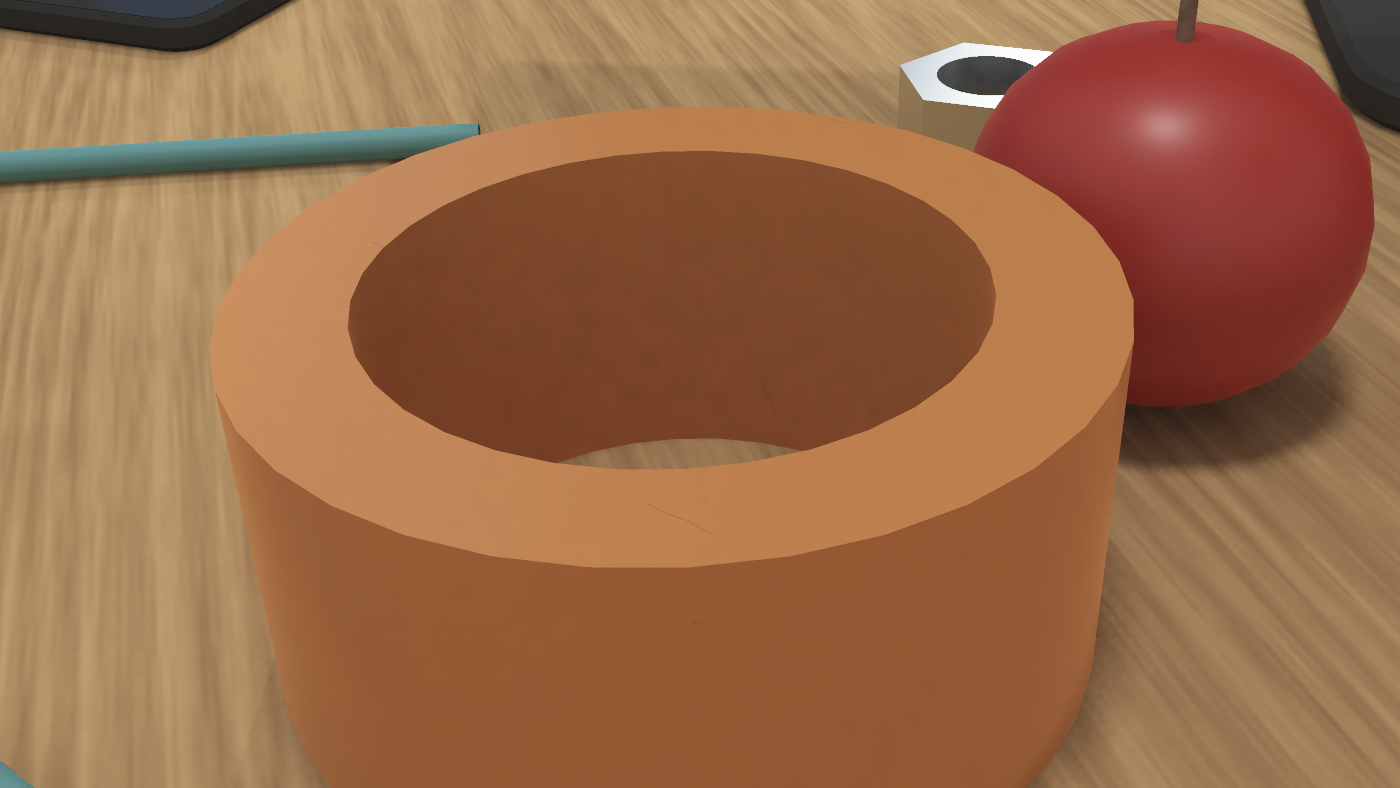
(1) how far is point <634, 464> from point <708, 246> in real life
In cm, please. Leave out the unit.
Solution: 3.6
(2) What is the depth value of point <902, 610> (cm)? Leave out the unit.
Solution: 15.9
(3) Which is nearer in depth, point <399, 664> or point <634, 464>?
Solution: point <399, 664>
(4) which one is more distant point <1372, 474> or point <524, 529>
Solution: point <1372, 474>
